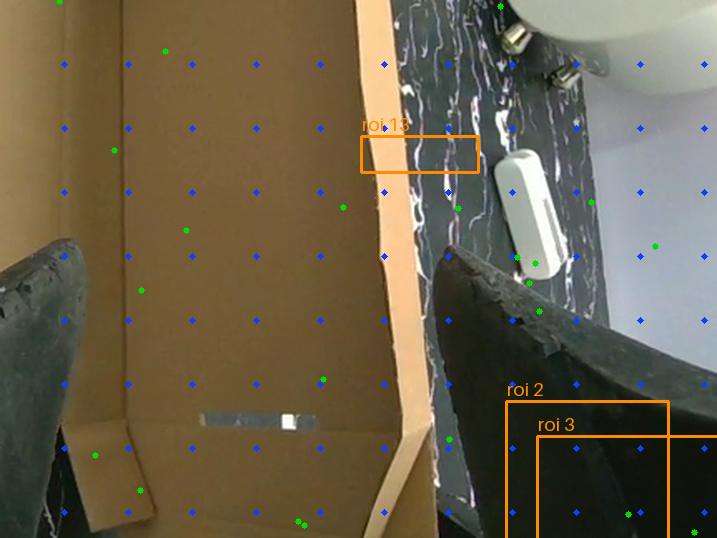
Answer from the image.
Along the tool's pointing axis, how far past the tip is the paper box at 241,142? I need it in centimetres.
8.8
